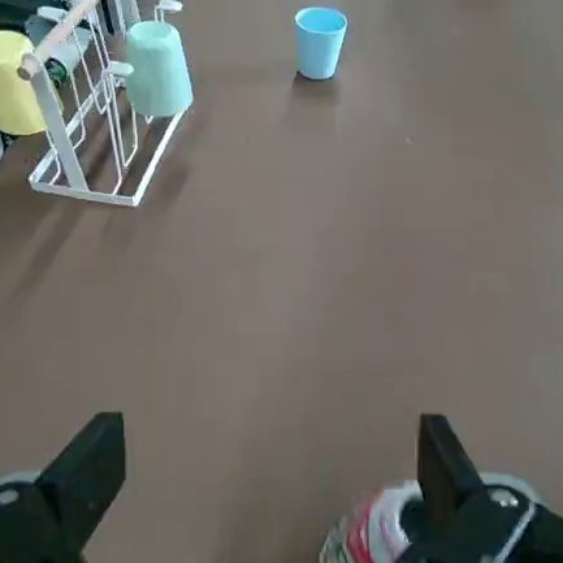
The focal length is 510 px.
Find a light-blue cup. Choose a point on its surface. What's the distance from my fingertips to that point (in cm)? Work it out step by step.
Where the fingertips would meet: pixel (276, 421), depth ≈ 15.6 cm
Light-blue cup: pixel (319, 26), depth ≈ 77.4 cm
Forward = object depth − fingertip depth = 77.4 − 15.6 = 61.8 cm
Right of the fingertips ≈ 3.4 cm
Down from the fingertips ≈ -40.7 cm
Distance = √(forward² + right² + down²) = √(61.8² + 3.4² + (-40.7)²) = 74.1 cm
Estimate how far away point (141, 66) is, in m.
0.537
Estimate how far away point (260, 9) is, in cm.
90.6
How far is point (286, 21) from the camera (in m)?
0.887
